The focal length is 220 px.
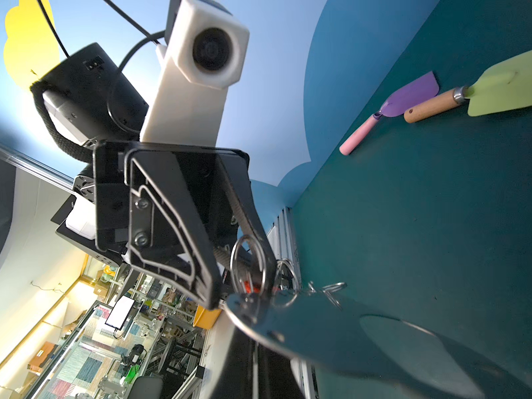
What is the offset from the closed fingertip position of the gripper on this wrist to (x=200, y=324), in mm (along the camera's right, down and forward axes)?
(-243, 396, 772)

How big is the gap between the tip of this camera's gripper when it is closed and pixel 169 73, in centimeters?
11.4

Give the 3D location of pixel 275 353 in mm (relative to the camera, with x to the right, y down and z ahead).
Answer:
(2, 42, 70)

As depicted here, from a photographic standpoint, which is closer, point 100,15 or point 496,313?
point 496,313

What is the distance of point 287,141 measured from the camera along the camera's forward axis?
0.649 m

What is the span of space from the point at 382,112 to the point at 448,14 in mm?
211

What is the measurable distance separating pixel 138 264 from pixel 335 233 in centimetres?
38.2

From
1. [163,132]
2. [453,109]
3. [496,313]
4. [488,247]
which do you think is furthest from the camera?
[453,109]

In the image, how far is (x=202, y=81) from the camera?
0.350ft

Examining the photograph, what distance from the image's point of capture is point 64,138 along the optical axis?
0.179m

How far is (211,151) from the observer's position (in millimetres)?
137

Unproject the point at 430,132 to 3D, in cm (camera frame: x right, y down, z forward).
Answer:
(24.3, -9.5, 34.1)

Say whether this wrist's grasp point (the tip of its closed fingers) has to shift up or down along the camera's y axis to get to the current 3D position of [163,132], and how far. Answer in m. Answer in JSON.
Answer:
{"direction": "up", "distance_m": 0.081}

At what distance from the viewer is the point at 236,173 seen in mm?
131

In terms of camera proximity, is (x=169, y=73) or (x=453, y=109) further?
(x=453, y=109)

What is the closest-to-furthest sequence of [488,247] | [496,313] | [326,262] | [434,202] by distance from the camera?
[496,313] < [488,247] < [434,202] < [326,262]

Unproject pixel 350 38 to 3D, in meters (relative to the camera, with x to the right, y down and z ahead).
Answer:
(0.200, -0.362, 0.525)

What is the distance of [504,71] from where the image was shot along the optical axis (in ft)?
0.854

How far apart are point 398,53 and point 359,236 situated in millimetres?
431

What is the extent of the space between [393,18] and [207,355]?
3.444 feet

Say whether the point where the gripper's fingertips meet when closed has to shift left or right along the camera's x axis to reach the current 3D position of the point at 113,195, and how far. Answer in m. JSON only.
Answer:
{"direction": "left", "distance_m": 0.079}

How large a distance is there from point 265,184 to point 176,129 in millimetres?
594

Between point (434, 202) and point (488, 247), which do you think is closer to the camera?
point (488, 247)

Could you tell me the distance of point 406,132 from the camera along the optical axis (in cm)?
38.8

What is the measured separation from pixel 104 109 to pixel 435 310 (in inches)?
13.69

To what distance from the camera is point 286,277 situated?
50.7 cm

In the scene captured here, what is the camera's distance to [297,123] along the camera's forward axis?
62.3cm
